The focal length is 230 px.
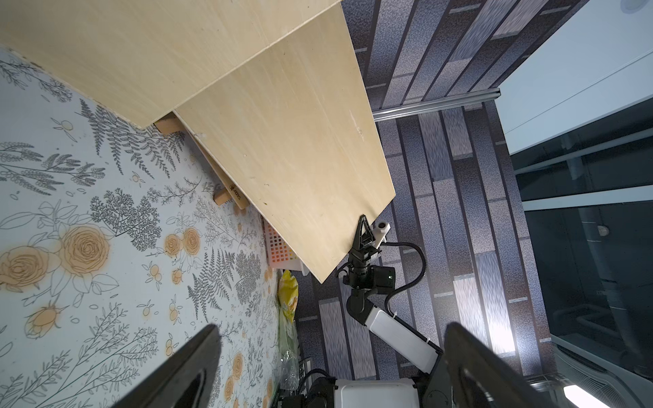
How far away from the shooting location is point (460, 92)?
89.5 centimetres

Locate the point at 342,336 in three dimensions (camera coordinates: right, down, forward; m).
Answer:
(0.048, 0.474, 0.867)

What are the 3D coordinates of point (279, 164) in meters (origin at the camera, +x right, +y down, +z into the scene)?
(-0.084, -0.059, 0.381)

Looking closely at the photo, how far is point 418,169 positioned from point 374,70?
0.40m

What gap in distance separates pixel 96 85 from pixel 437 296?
0.99m

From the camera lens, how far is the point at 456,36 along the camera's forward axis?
1.973 feet

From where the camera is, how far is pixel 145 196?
0.905 ft

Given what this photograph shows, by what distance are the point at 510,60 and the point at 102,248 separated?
107.4cm

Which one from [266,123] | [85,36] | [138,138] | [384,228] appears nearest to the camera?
[85,36]

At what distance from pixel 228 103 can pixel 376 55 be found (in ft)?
1.54

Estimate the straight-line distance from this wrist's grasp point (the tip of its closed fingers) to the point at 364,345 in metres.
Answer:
0.90

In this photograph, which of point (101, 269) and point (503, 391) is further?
point (101, 269)

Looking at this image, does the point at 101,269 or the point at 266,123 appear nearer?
the point at 101,269

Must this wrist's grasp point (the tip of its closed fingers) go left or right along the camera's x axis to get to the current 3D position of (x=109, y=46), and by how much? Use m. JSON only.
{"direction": "left", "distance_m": 0.150}

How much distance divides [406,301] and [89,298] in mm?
876

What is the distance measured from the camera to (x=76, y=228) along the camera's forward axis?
0.647 feet

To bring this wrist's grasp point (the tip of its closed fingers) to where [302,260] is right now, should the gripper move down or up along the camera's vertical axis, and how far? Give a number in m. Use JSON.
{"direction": "down", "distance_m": 0.061}

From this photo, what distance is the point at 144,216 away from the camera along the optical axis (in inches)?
10.62

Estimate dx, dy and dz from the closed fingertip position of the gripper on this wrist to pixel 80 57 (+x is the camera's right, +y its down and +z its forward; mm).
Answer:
(-166, -140, 57)

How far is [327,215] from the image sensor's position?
487 mm

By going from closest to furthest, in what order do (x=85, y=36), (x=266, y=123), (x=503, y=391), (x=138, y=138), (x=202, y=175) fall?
1. (x=503, y=391)
2. (x=85, y=36)
3. (x=138, y=138)
4. (x=266, y=123)
5. (x=202, y=175)

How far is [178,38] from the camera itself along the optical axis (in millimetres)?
176

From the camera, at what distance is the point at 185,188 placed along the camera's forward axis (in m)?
0.35

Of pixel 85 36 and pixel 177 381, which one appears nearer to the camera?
pixel 177 381

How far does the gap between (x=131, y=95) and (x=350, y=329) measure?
897 millimetres

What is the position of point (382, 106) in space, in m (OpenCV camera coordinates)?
(0.205, -0.350, 0.896)

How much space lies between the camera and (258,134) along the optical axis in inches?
13.65
